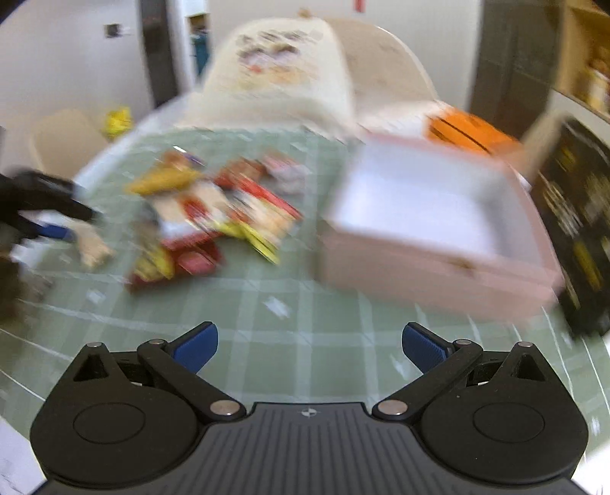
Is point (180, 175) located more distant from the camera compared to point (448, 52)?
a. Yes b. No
b
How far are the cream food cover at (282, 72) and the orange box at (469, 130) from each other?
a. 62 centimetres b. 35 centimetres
b
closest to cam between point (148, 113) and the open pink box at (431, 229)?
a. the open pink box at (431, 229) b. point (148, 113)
a
